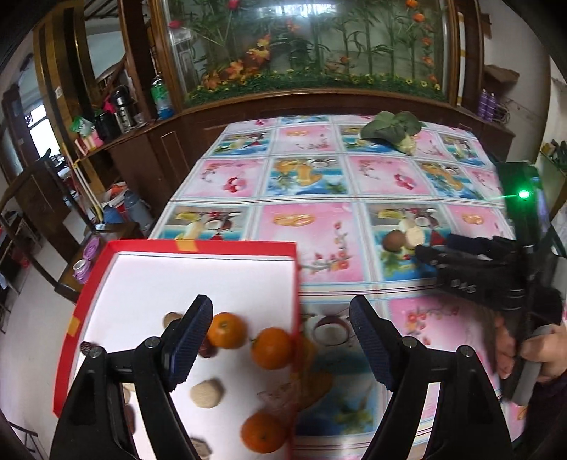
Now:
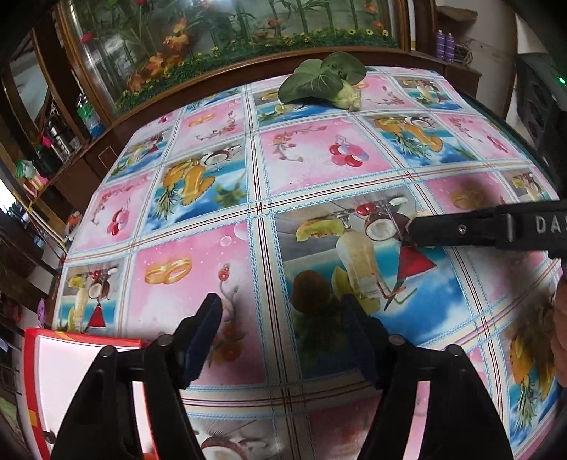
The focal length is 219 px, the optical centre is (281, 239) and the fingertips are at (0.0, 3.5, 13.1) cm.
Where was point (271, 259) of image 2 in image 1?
[365, 223]
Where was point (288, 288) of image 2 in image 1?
[376, 238]
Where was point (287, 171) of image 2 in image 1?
[370, 183]
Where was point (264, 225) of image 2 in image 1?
[361, 207]
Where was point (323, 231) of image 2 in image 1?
[392, 215]
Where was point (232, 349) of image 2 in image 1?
[344, 263]
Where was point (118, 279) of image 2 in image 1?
[242, 219]
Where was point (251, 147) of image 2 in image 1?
[344, 163]
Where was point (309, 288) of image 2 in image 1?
[393, 239]
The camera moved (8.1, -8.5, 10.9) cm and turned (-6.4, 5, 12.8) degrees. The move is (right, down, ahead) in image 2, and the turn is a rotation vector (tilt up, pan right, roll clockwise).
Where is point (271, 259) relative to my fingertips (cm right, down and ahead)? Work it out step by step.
Same point in image 1: (365, 223)
Lens distortion: small
Without the rotation = (365, 223) rotated by (6.4, -5, -12.8) degrees = (337, 183)
Disparity in y = 183 - 259 = -76 px
Pixels from centre = 183 - 239 = -56 px
Depth = (focal length * move down - pixels from centre * move ahead) / disparity = (219 * (-8.5) - (-56) * 10.9) / (-76) = (-1861.5 - (-610.4)) / (-76) = -1251.1 / (-76) = 16.5 cm
Right of the camera = (x - centre x) * depth / focal length = (271 - 281) * 16.5 / 219 = -0.8 cm
Down from the camera = (y - centre y) * depth / focal length = (259 - 239) * 16.5 / 219 = 1.5 cm
Offset = (right, down, depth) - fingertips = (-0.8, 1.5, 16.5) - (0.0, 3.5, 13.1) = (-0.8, -2.0, 3.4) cm
Between the fingers? no
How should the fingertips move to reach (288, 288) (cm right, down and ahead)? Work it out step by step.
Same point in image 1: (376, 238)
Lens distortion: small
Without the rotation = (376, 238) rotated by (6.4, -5, -12.8) degrees = (350, 195)
Disparity in y = 195 - 288 = -93 px
Pixels from centre = 195 - 239 = -44 px
Depth = (focal length * move down - pixels from centre * move ahead) / disparity = (219 * (-8.5) - (-44) * 10.9) / (-93) = (-1861.5 - (-479.6)) / (-93) = -1381.9 / (-93) = 14.9 cm
Right of the camera = (x - centre x) * depth / focal length = (288 - 281) * 14.9 / 219 = 0.5 cm
Down from the camera = (y - centre y) * depth / focal length = (288 - 239) * 14.9 / 219 = 3.3 cm
Offset = (right, down, depth) - fingertips = (0.5, 3.3, 14.9) - (0.0, 3.5, 13.1) = (0.5, -0.2, 1.8) cm
Between the fingers? no
